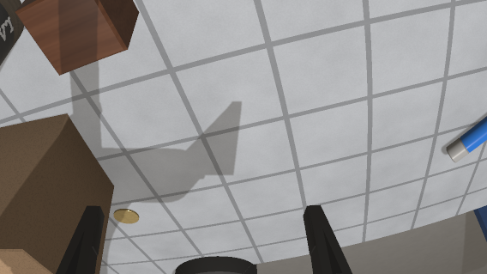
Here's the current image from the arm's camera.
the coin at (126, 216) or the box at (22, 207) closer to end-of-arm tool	The box
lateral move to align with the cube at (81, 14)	Left: 4.8 centimeters
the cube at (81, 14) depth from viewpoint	13.6 centimeters
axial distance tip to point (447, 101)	9.2 centimeters
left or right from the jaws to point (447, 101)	Right
